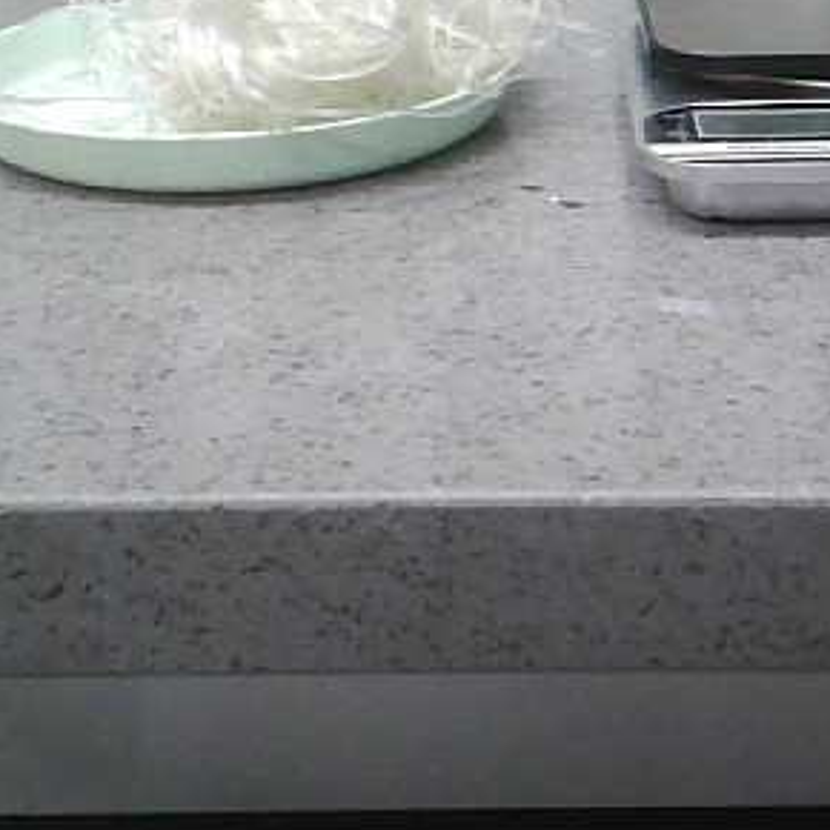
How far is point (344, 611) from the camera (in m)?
0.27
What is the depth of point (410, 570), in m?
0.26
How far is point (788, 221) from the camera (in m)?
0.38
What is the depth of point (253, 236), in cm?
38.5
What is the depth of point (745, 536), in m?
0.26
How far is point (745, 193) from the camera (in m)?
0.36
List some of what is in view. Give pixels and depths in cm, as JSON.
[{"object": "black silver kitchen scale", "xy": [782, 87], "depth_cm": 42.0}]
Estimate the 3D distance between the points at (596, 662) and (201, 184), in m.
0.19
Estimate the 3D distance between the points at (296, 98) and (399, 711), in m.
0.17
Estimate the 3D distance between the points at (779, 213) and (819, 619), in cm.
13.5
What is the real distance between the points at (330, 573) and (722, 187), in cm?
15.2
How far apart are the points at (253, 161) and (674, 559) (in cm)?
18.6
